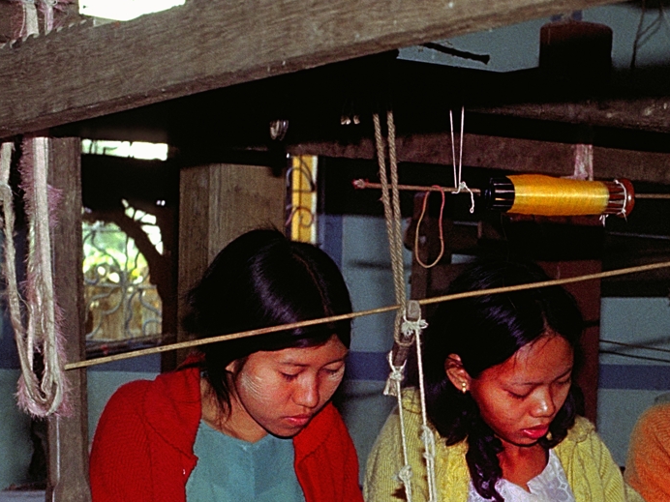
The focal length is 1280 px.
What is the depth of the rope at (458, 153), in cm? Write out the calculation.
Edge pixels: (460, 107), (472, 213)
Actual size ≈ 24.1 cm
Size in the image = sqrt((472 - 460)^2 + (213 - 107)^2) = 107 px
Distance from the camera = focal length * actual size / size in the image = 1280 * 24.1 / 107 = 288.3 cm
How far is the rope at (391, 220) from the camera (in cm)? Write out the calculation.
Edge pixels: (385, 112), (404, 306)
Actual size ≈ 33.7 cm
Size in the image = sqrt((404 - 385)^2 + (306 - 112)^2) = 195 px
Distance from the camera = focal length * actual size / size in the image = 1280 * 33.7 / 195 = 221.2 cm
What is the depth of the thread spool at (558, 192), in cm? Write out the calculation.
Edge pixels: (482, 192), (634, 201)
Actual size ≈ 28.8 cm
Size in the image = sqrt((634 - 482)^2 + (201 - 192)^2) = 152 px
Distance from the camera = focal length * actual size / size in the image = 1280 * 28.8 / 152 = 242.5 cm
